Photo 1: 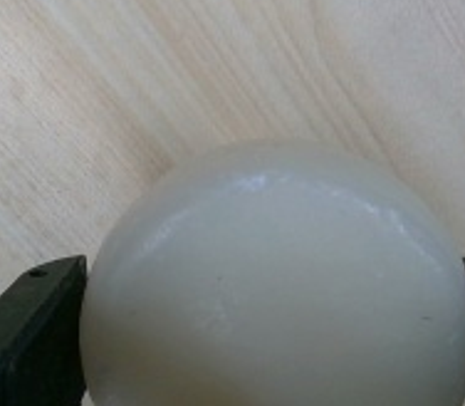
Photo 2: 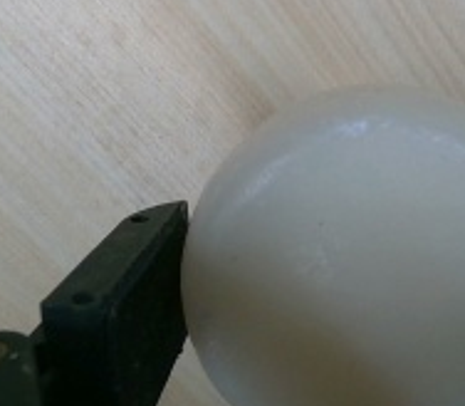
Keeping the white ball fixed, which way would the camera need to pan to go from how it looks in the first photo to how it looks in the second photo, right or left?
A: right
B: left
B
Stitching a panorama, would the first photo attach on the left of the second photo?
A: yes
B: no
B
